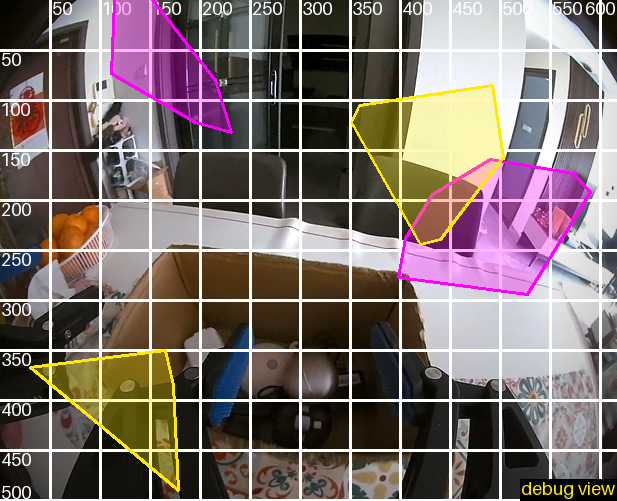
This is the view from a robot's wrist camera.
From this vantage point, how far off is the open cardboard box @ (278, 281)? Roughly 21.3 centimeters.
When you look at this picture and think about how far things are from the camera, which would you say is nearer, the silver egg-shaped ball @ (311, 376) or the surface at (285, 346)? That's the silver egg-shaped ball @ (311, 376).
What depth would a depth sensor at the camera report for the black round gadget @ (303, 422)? Maybe 17.5 centimeters.
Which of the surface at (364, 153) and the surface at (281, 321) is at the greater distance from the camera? The surface at (364, 153).
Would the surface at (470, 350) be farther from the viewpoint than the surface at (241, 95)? no
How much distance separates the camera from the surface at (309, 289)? That's 21.4 centimeters.
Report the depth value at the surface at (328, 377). Somewhere near 20.0 centimeters.
